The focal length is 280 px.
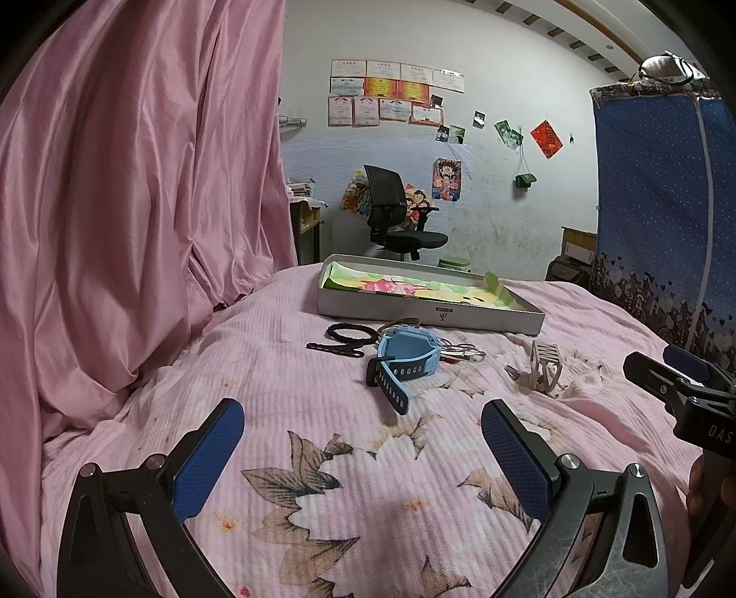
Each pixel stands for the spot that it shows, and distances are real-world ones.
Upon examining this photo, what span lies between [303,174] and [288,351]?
2.100m

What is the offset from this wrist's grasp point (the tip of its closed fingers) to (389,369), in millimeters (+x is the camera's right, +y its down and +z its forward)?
(20, 3, 82)

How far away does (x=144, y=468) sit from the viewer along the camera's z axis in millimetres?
56

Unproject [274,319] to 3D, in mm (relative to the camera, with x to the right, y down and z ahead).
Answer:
(-107, 0, 330)

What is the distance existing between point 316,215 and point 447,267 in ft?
3.426

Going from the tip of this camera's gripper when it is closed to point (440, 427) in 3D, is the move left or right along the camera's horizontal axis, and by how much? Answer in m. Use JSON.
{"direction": "right", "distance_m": 0.049}

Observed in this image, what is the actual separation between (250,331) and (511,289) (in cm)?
61.2

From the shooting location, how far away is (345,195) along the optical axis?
6.735 ft

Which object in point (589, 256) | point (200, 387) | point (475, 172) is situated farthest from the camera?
point (475, 172)

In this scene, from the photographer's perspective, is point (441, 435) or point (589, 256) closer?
point (441, 435)

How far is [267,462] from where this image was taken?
136mm

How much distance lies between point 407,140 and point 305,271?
6.291ft

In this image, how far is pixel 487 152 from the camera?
6.389 feet

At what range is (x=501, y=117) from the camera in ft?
5.936

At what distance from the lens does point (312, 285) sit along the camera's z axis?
469mm

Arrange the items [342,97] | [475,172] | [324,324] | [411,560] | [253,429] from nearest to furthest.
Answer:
[411,560], [253,429], [324,324], [342,97], [475,172]

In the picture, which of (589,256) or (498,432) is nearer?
(498,432)

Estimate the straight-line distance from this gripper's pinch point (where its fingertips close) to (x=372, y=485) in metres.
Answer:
0.050

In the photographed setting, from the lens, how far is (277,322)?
321 millimetres

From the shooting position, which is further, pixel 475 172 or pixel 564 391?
pixel 475 172

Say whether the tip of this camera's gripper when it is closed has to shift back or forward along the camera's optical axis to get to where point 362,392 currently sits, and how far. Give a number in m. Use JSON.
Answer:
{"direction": "forward", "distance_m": 0.068}

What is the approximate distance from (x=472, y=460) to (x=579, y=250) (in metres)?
1.809

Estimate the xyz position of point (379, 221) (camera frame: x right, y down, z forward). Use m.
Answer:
(0.103, -0.646, 1.780)

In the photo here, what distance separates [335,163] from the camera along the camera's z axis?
1949 mm

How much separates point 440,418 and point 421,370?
0.060 m

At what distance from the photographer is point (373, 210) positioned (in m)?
1.739

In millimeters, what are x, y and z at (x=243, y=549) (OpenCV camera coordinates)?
(-55, 105, 88)
